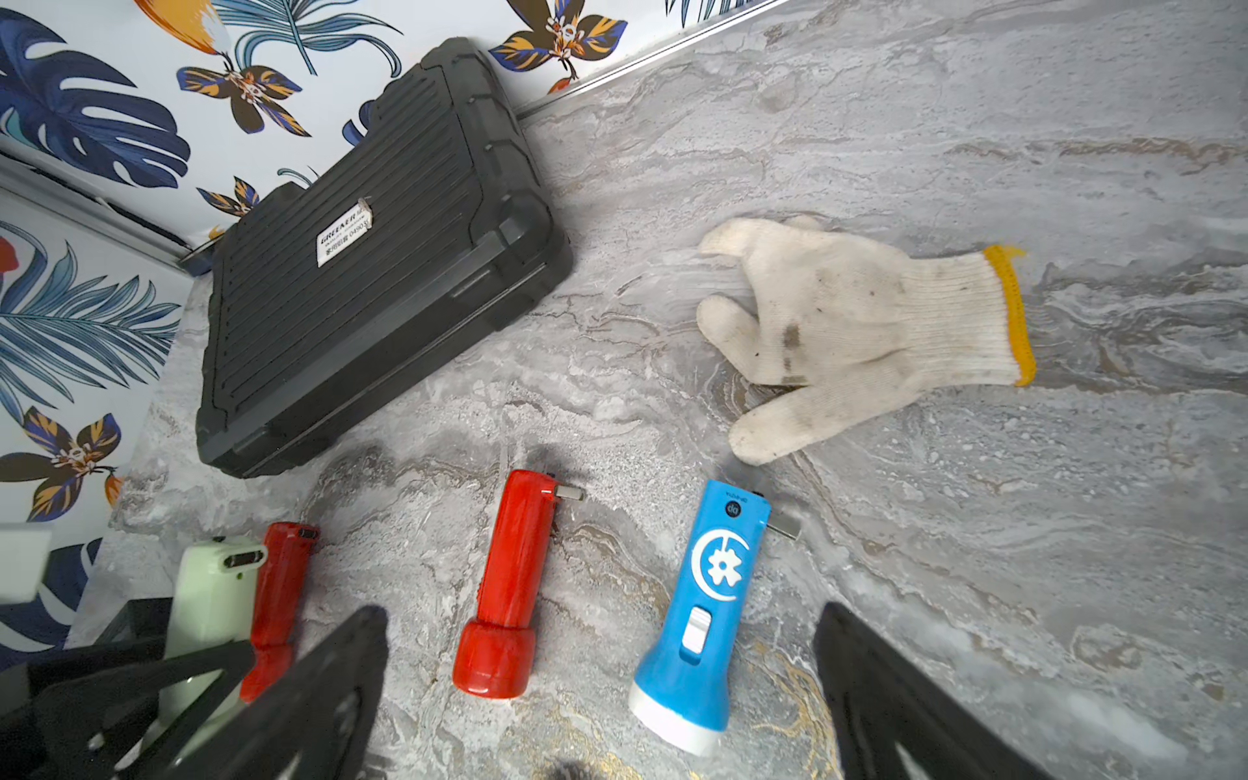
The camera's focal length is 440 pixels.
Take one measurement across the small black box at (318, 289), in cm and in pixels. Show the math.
True span: about 36.8 cm
Endpoints: (202, 369), (528, 147)
Span in pixels = sqrt((528 - 202)^2 + (369 - 147)^2) = 394 px
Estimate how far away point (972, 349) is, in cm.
23.2
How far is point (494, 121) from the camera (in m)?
0.367
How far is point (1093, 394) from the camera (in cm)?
21.8
